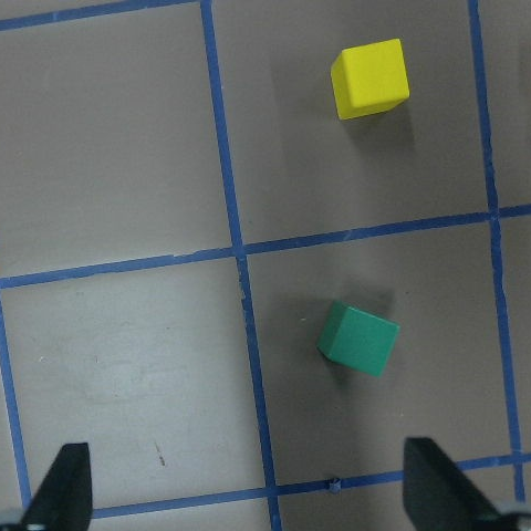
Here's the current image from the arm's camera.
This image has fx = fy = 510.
wrist view, how much up or down to line the jaws with the block at (368,74)?
18.7 cm up
Which way must you shift to be aligned with the block at (368,74): left or right?
right
What distance separates the block at (368,74) from the camera?
about 42.8 cm
